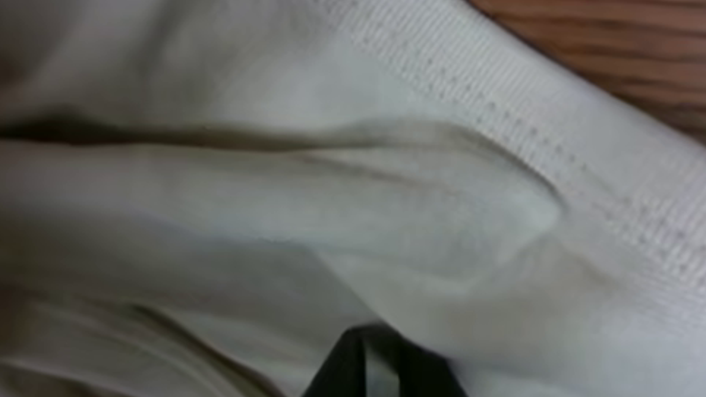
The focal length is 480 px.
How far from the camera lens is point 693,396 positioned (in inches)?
3.06

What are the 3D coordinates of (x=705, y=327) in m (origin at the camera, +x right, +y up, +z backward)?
(0.056, -0.021, -0.071)

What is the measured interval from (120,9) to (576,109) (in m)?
0.078

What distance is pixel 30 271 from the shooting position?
113 millimetres

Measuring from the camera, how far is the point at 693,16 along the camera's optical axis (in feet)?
0.194

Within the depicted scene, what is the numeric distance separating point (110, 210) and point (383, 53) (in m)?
0.059

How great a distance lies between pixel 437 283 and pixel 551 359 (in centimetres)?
2.4

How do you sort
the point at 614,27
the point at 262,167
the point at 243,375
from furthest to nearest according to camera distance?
the point at 243,375 → the point at 262,167 → the point at 614,27

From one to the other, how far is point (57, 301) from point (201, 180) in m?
0.058

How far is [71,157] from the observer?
9.5 centimetres

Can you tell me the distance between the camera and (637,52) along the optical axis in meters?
0.063

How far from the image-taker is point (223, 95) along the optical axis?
8.5 cm

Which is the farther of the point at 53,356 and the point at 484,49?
the point at 53,356

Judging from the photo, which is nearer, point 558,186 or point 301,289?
point 558,186

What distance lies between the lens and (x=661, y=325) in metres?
0.073

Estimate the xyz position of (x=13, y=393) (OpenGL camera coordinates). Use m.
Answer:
(-0.086, -0.049, -0.130)

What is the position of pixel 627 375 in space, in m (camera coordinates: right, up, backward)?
(0.047, -0.031, -0.079)

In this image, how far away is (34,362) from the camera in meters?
0.124

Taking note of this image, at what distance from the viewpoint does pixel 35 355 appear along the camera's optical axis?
12.2 cm

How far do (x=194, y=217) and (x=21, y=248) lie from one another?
0.048 meters

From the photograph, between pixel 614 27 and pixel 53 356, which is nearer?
pixel 614 27

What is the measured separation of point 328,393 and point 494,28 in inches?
2.26

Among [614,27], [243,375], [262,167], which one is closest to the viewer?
[614,27]
